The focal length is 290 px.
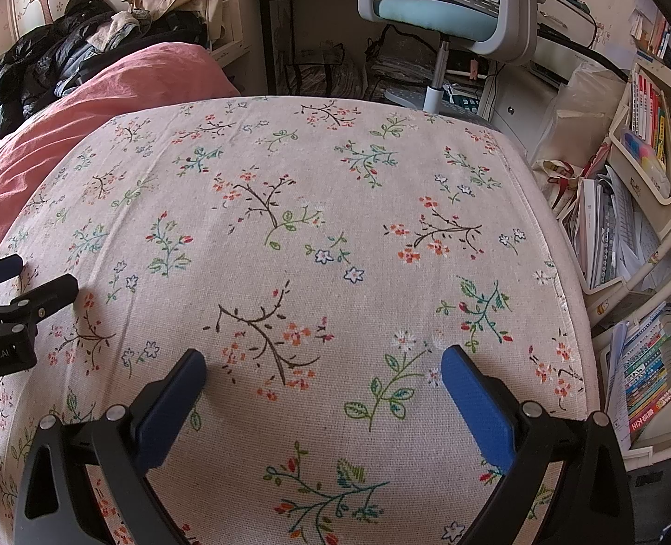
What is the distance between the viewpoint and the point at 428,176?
0.586ft

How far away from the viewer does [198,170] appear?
0.586 ft

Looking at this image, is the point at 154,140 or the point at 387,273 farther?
the point at 154,140

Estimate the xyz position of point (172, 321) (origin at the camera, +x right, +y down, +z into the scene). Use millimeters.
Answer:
(-76, 23, 116)

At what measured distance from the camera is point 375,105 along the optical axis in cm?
22.9

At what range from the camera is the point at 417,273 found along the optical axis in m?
0.135

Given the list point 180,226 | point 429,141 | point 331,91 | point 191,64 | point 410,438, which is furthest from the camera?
point 331,91

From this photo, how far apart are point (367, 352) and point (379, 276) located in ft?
0.127

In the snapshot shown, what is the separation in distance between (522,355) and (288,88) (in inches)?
48.45

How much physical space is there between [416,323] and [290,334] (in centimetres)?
5.4

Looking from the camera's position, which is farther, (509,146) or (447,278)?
(509,146)

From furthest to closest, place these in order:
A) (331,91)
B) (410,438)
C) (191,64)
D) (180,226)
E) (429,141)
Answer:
1. (331,91)
2. (191,64)
3. (429,141)
4. (180,226)
5. (410,438)

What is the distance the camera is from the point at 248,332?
0.380ft

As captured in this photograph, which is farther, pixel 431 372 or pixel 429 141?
pixel 429 141

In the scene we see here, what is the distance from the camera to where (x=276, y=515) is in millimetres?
74

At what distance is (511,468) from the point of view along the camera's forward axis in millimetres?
44

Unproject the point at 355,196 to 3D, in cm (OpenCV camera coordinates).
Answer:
(1.2, -4.5, 16.5)

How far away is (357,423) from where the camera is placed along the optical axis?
9.6 centimetres

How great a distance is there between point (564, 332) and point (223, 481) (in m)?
0.172

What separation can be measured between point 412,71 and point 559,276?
1199 millimetres

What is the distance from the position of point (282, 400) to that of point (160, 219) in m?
0.132

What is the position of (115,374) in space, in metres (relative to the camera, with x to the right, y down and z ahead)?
(-0.102, 0.048, 0.098)

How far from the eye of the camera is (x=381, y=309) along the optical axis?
0.124 metres
